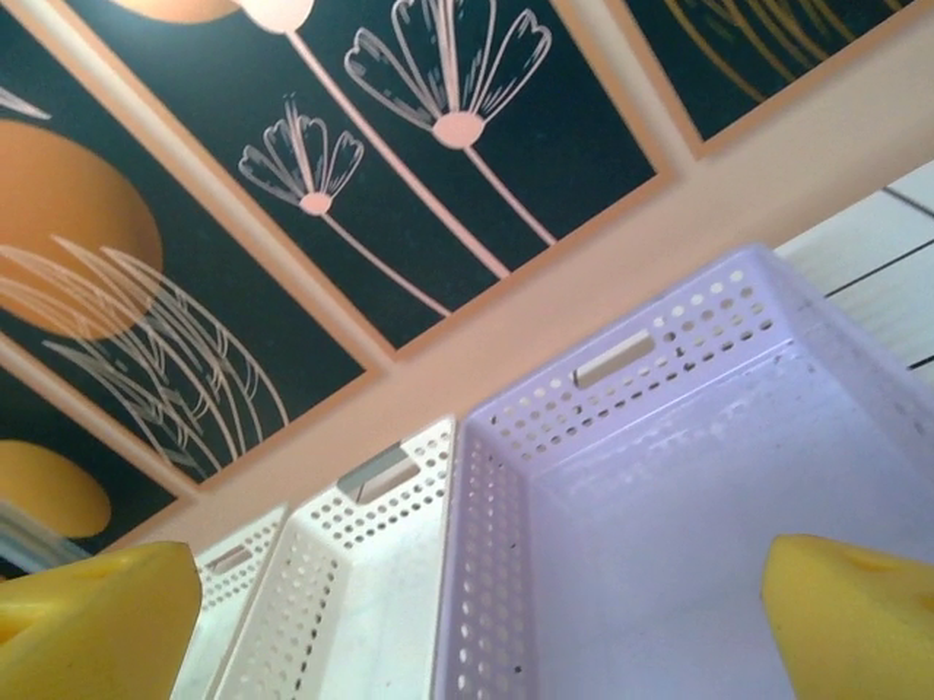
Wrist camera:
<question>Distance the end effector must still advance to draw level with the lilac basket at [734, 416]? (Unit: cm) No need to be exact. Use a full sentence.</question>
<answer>Depth-wise, along the approach, the lilac basket at [734, 416] lies in front of the fingers by 27 centimeters.</answer>
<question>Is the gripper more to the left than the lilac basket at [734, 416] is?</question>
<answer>Yes</answer>
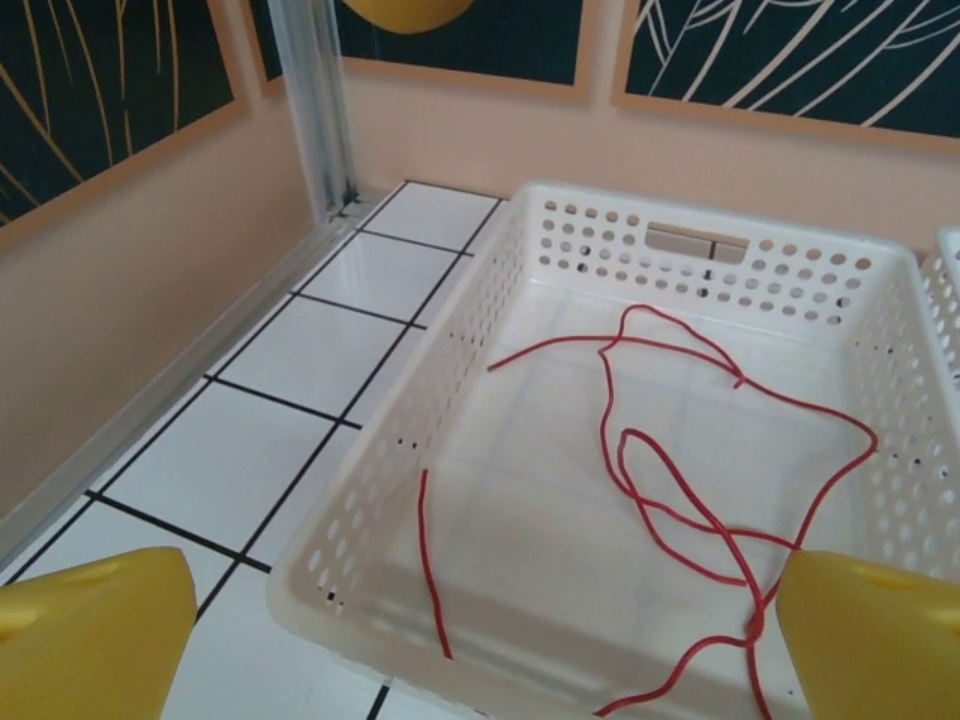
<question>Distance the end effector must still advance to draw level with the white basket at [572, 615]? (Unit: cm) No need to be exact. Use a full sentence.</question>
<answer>Depth-wise, along the approach, the white basket at [572, 615] lies in front of the fingers by 13 centimeters.</answer>
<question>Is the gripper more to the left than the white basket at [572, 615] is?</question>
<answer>Yes</answer>
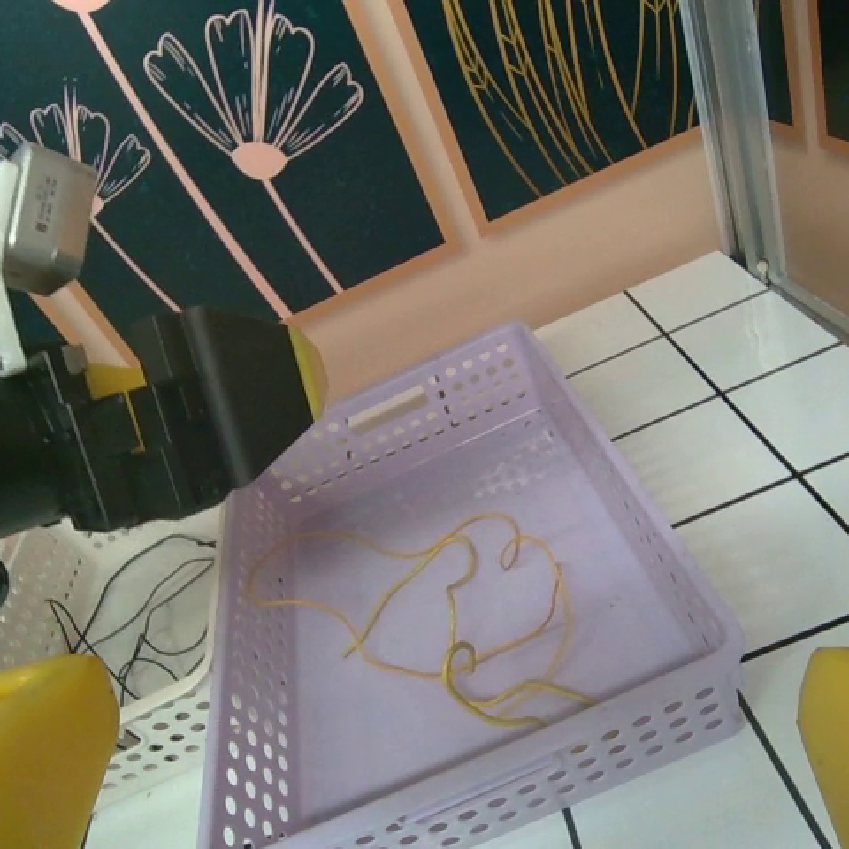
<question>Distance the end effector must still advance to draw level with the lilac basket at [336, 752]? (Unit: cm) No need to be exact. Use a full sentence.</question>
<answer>Depth-wise, along the approach, the lilac basket at [336, 752] lies in front of the fingers by 21 centimeters.</answer>
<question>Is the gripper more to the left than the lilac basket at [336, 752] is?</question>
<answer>No</answer>
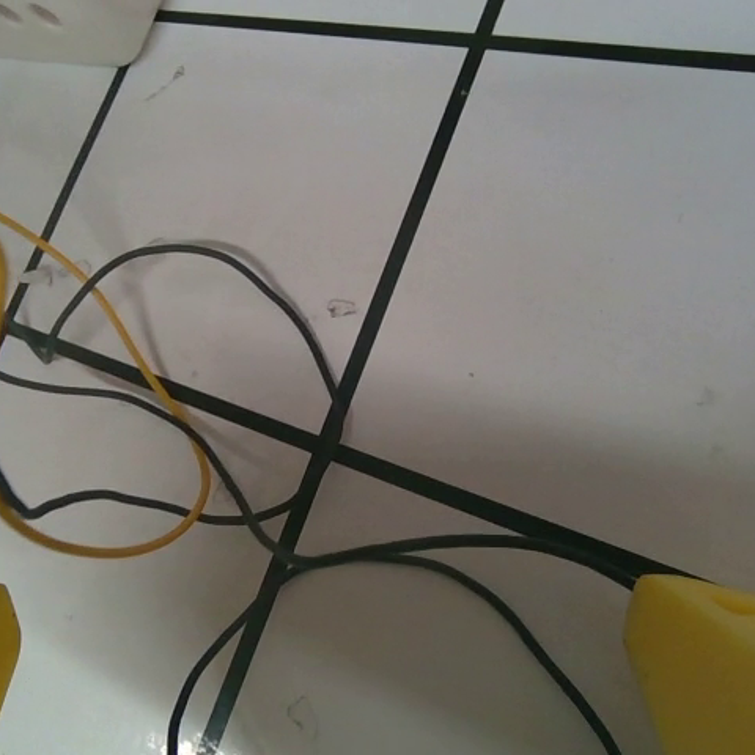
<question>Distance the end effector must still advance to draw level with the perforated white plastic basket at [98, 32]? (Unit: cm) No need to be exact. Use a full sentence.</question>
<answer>Depth-wise, along the approach, the perforated white plastic basket at [98, 32] lies in front of the fingers by 12 centimeters.</answer>
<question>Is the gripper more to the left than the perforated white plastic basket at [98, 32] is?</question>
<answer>No</answer>
